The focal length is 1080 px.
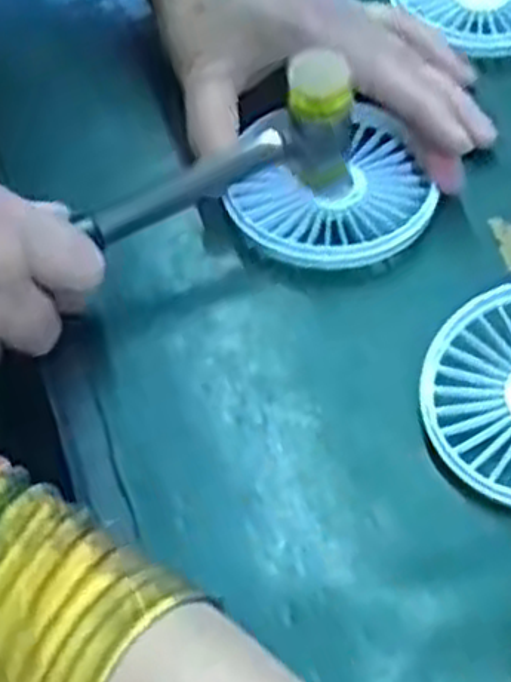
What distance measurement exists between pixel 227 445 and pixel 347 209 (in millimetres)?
123

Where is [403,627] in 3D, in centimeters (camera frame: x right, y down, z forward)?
(4.8, 9.4, 34.7)

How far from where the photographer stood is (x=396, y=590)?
35.6 cm

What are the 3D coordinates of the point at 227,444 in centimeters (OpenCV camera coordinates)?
(-1.0, 3.8, 39.5)

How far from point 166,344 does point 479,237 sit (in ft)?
0.444

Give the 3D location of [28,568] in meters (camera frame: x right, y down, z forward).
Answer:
(-0.059, 0.059, 0.281)

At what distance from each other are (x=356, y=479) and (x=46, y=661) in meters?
0.153

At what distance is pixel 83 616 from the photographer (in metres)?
0.272

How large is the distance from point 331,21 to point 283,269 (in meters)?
0.099

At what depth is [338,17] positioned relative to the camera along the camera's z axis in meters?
0.434

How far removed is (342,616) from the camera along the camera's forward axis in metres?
0.350

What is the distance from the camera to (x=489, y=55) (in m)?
0.506

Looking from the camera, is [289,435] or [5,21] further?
[5,21]

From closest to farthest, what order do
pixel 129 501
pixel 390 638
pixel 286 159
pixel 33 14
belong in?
pixel 390 638 → pixel 129 501 → pixel 286 159 → pixel 33 14

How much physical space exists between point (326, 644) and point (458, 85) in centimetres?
27.0

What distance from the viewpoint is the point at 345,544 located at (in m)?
0.369

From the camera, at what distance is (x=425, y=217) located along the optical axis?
1.454 feet

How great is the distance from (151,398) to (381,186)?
137mm

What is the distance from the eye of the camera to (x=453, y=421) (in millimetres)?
392

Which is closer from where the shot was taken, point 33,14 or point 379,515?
point 379,515

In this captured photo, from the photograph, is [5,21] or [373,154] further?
[5,21]

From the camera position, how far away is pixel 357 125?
0.477m

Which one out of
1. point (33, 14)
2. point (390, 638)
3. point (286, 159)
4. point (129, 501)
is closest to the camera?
point (390, 638)
